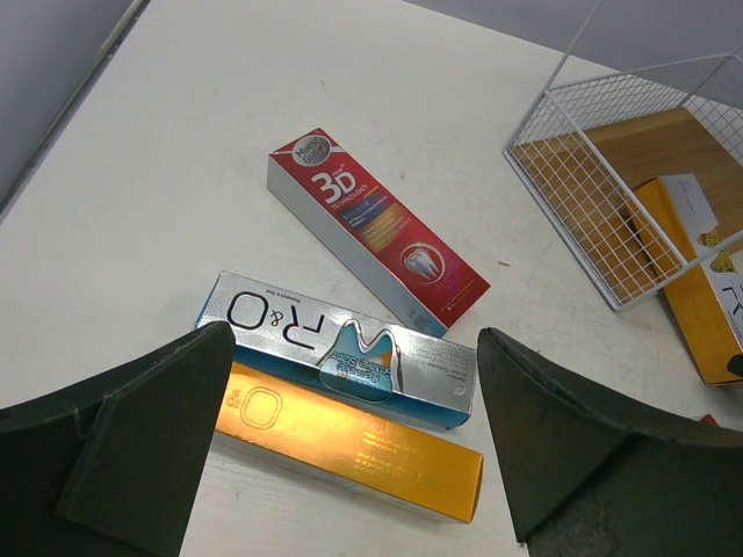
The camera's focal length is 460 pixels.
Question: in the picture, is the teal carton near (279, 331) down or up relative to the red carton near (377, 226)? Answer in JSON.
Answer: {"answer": "down"}

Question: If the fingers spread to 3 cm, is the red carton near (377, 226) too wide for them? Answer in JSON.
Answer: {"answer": true}

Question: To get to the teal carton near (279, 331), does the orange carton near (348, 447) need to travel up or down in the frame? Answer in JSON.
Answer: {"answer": "up"}

